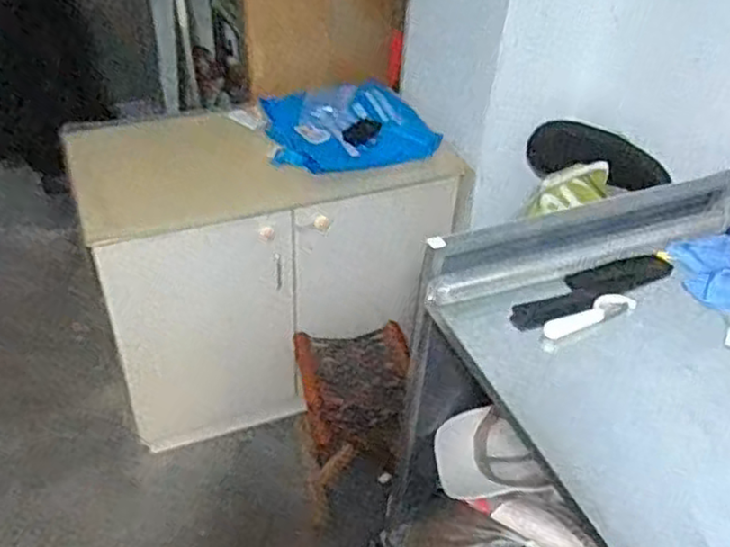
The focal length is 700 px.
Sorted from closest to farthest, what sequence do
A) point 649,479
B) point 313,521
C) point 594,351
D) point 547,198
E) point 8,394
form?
1. point 649,479
2. point 594,351
3. point 547,198
4. point 313,521
5. point 8,394

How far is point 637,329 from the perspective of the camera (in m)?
0.96

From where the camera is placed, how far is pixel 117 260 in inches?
53.67

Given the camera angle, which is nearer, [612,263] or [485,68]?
[612,263]

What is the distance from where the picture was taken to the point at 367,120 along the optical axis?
5.504ft

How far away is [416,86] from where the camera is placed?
5.907 feet

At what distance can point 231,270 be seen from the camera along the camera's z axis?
147.1 centimetres

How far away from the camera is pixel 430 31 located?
1.69 metres

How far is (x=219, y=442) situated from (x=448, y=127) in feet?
3.11

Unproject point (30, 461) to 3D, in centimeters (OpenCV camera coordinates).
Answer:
(-79.3, 44.6, 164.7)

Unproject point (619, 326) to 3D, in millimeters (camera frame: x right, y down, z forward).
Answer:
(353, 73, 965)

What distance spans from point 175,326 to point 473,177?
752 mm

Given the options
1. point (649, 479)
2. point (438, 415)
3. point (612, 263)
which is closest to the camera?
point (649, 479)

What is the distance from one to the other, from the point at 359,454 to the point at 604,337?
0.82 meters

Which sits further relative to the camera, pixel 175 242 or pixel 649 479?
pixel 175 242

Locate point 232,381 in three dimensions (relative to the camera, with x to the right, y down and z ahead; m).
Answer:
(-0.312, 0.256, 1.641)

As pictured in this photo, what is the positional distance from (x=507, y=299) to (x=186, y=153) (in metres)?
1.16

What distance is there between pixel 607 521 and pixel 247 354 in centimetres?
103.3

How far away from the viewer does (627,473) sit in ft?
2.61

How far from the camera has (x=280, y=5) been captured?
1776 mm

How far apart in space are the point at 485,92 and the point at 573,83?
21.3 centimetres

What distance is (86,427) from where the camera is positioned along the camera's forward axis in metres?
1.69

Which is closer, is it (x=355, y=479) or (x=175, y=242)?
(x=175, y=242)
